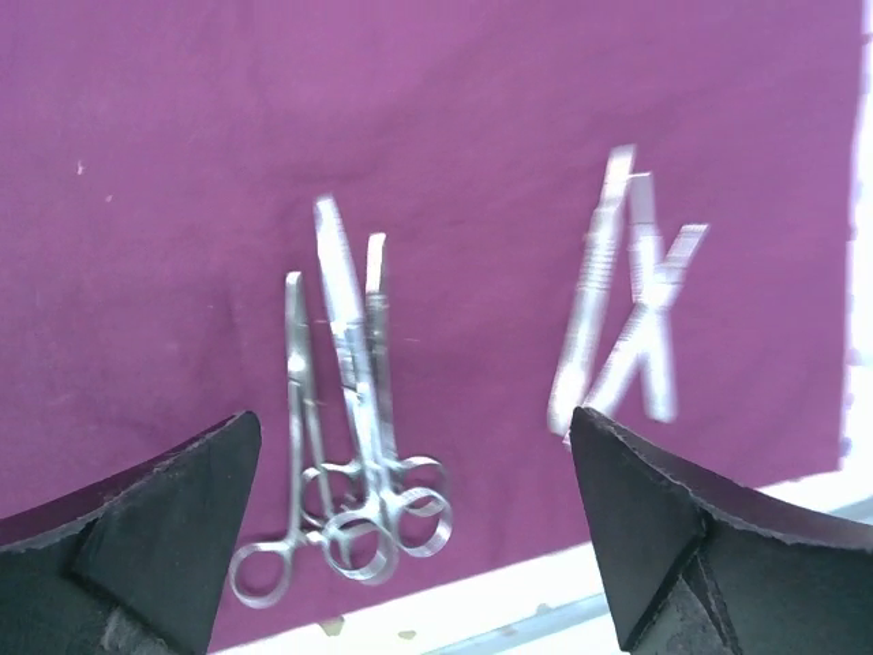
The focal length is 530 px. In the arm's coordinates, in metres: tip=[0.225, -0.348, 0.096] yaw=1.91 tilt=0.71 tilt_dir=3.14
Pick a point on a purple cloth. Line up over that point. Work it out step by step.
Purple cloth: pixel (173, 133)
Where the gripper would land: (371, 357)
Gap right in the picture ≈ -0.068 m
Gap up in the picture ≈ 0.086 m
Picture right, in the arm's axes = (cos(yaw), sin(yaw)) = (cos(1.91), sin(1.91)) = (-0.333, 0.943)
Picture up, in the arm's axes = (-sin(yaw), cos(yaw)) = (-0.943, -0.333)
Move = gap right × picture right + gap up × picture up = -0.068 × (-0.333, 0.943) + 0.086 × (-0.943, -0.333) = (-0.058, -0.093) m
Goal = tip + move = (0.225, -0.348) + (-0.058, -0.093) = (0.167, -0.441) m
Distance to move = √((-0.058)² + (-0.093)²) = 0.110 m
Lined up already (within 0.02 m)? 0.110 ≥ 0.02, so no
